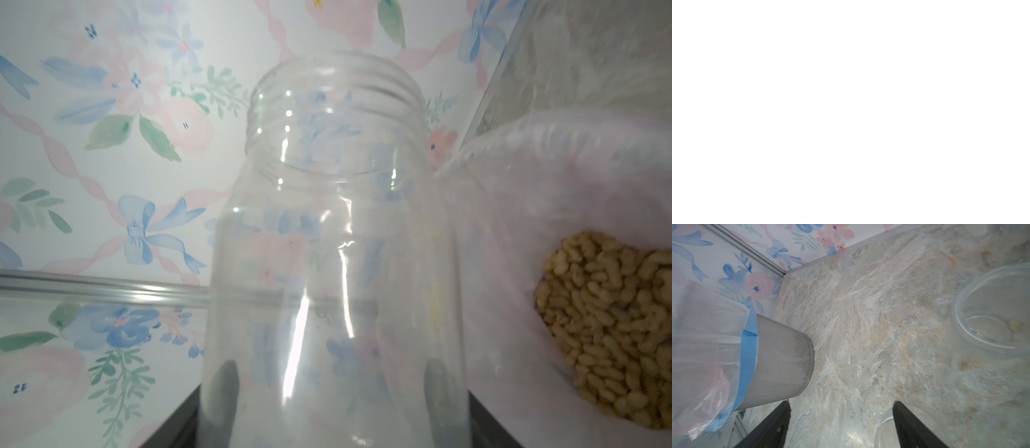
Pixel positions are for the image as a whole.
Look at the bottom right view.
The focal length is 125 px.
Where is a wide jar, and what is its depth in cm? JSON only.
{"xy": [992, 311], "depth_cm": 19.4}
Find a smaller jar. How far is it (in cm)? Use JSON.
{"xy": [884, 430], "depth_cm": 24.1}
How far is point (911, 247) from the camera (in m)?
0.294
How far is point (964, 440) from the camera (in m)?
0.180
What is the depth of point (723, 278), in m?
0.544
